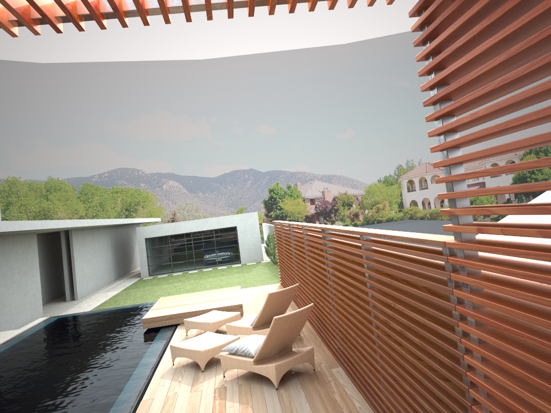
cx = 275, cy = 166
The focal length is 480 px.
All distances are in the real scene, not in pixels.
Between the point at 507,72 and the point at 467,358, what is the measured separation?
146cm

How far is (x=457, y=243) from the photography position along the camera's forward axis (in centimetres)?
241

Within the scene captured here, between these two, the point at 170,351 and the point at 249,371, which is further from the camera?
the point at 170,351

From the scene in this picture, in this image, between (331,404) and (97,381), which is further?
(97,381)

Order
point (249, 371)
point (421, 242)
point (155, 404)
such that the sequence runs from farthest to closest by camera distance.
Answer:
point (249, 371), point (155, 404), point (421, 242)

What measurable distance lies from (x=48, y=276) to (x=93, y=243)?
2.80m

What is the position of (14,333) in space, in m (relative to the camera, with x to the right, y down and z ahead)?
(-6.03, 3.85, 10.98)

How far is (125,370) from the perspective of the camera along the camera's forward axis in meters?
6.93

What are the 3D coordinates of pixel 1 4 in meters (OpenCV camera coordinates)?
(-1.21, -0.72, 2.10)

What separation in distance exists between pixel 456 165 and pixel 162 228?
2533 centimetres

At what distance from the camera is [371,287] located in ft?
14.1

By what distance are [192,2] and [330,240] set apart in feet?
13.1

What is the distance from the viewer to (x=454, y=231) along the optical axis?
2433 mm

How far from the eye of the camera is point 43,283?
2033 cm

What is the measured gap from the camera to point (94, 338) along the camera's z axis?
9351 mm

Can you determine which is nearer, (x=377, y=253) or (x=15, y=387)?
(x=377, y=253)

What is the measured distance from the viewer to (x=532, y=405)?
203cm

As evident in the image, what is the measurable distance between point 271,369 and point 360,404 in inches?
44.9

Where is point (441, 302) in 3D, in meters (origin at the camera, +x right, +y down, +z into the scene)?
(0.94, 0.77, 2.70)

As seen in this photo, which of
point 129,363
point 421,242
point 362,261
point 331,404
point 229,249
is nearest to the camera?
point 421,242

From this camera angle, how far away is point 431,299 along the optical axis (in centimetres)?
283

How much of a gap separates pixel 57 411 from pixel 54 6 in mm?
5175

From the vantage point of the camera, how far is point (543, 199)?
14.0 m
